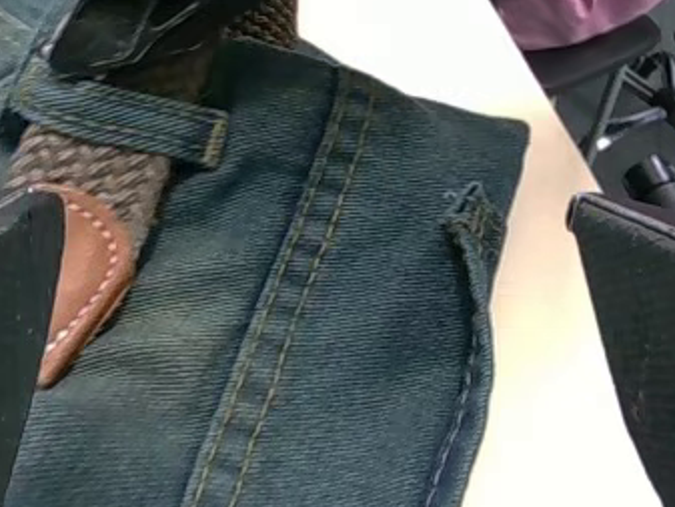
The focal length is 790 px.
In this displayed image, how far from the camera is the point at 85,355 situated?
16.9 centimetres

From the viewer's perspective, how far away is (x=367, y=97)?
0.22 metres

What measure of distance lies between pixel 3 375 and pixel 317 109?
0.490 feet

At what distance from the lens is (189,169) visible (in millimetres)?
196

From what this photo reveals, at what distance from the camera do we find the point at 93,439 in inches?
6.34

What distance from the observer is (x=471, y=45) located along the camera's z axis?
0.33 m

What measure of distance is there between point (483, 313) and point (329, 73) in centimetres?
7.7

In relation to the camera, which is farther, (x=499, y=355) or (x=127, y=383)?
(x=499, y=355)

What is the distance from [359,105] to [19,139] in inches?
3.59

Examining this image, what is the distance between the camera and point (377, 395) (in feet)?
0.62

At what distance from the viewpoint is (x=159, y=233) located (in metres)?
0.19

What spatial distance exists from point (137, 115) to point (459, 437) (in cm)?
10.7

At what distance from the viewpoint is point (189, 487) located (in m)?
0.16

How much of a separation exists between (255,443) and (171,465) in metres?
0.02

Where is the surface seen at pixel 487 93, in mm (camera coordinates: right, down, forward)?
(57, -62, 307)

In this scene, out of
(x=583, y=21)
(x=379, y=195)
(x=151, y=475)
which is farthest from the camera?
(x=583, y=21)

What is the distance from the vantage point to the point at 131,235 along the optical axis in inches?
7.02

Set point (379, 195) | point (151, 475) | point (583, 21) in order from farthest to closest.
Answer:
point (583, 21)
point (379, 195)
point (151, 475)

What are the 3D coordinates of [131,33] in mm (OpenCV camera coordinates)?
(-47, -50, 174)

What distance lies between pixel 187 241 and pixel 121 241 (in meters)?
0.02

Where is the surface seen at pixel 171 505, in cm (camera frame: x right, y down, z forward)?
(-3.4, 5.0, 16.0)

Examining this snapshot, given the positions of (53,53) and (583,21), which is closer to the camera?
(53,53)

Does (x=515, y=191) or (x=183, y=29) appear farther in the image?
(x=515, y=191)
